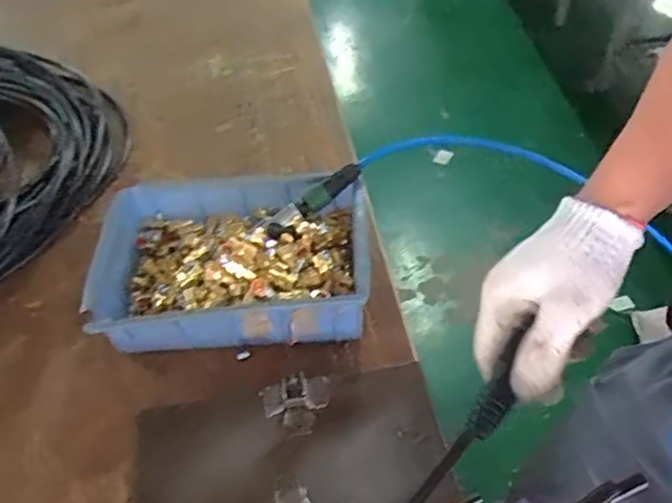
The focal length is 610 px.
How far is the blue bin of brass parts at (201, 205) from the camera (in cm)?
70.7
